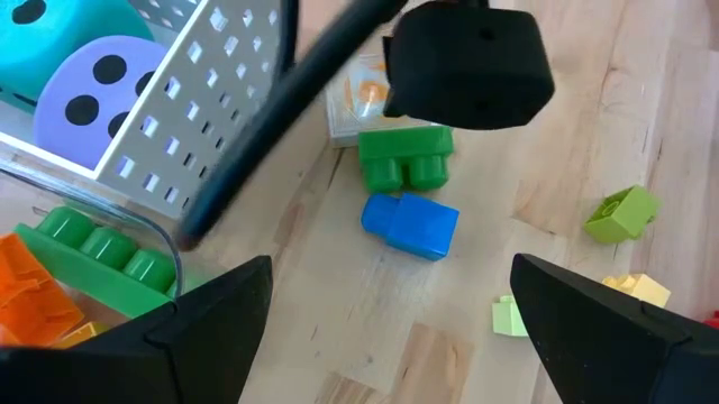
Left/right direction to push the green brick at (402, 153) to the white perforated metal basket at (228, 56): left.
Left/right direction to push the white perforated metal basket at (228, 56) to the blue plastic brick at (408, 219): right.
The way the green brick at (402, 153) must go, vertically in the frame, to land at the white perforated metal basket at (228, 56) is up.
The white perforated metal basket at (228, 56), as compared with the yellow brick at (640, 286), is found further to the left in the image.
